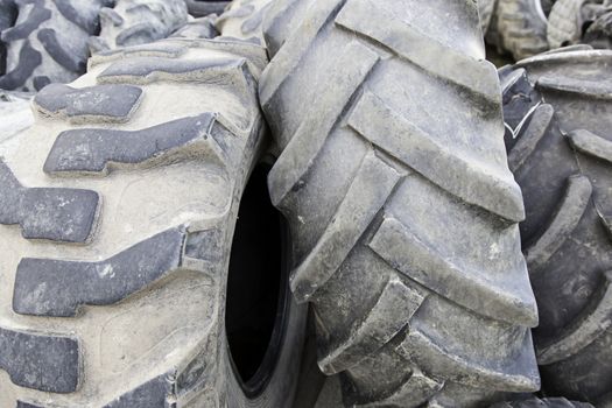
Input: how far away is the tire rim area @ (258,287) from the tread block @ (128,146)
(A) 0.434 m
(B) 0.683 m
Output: B
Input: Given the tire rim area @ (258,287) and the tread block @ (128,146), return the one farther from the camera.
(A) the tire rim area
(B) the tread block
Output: A
